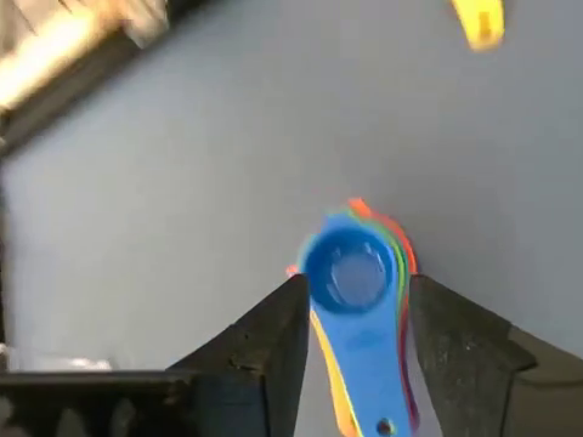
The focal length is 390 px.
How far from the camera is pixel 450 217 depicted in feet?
0.925

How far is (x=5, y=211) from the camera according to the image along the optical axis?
52.5cm

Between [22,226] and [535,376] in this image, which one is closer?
[535,376]

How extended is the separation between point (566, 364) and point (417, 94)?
29.3 cm

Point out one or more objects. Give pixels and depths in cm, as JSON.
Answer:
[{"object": "blue cup", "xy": [351, 270], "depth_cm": 26.0}]

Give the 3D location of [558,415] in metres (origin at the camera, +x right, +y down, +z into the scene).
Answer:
(0.033, 0.025, 0.046)

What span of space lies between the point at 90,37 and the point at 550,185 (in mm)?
546

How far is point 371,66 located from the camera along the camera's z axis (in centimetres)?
34.1

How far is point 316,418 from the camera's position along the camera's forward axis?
0.971 ft

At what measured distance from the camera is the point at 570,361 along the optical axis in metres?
0.057

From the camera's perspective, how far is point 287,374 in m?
0.075

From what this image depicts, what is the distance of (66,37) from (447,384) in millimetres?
628

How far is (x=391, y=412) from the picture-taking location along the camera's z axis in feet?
0.761

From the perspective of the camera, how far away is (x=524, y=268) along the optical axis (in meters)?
0.256

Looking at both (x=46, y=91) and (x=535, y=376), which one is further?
(x=46, y=91)

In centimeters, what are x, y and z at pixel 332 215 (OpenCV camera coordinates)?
(3.4, -0.2, 32.2)

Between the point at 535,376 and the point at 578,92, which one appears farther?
the point at 578,92

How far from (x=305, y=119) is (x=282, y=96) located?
38mm
